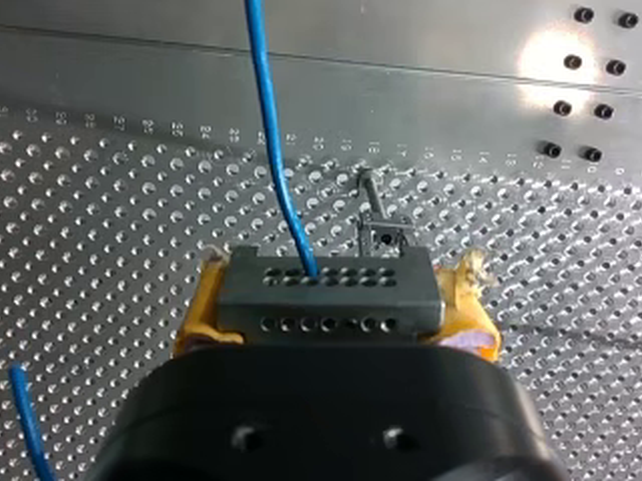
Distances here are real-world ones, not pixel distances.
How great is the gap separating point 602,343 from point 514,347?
0.233ft

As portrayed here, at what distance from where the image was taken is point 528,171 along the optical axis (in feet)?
1.428

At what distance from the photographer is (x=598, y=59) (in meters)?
0.408

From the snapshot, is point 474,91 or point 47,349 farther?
point 47,349

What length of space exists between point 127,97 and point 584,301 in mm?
378

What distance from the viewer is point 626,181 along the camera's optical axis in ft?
1.437

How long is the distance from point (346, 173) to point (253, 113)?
0.079 meters

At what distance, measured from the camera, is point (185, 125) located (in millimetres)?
424

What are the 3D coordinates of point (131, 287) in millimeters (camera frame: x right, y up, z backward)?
(-146, -36, -466)

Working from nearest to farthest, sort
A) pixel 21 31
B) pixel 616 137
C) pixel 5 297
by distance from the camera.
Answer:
pixel 21 31, pixel 616 137, pixel 5 297

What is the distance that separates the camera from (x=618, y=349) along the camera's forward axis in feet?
1.624

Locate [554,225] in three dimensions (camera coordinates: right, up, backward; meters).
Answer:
(0.176, 0.011, -0.452)

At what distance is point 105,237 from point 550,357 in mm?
369

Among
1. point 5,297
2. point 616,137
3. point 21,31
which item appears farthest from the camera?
point 5,297

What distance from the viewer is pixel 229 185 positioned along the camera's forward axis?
438 millimetres

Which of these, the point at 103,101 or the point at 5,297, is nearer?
the point at 103,101

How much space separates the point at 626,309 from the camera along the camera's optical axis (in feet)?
1.568

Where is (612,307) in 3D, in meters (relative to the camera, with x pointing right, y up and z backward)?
(0.233, -0.054, -0.477)

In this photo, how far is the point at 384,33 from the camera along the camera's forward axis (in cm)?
40.1

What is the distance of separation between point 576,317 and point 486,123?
0.593 feet

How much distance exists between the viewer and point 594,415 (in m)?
0.521

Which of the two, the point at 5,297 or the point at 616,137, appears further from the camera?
the point at 5,297

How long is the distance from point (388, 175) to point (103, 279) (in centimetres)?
23.1
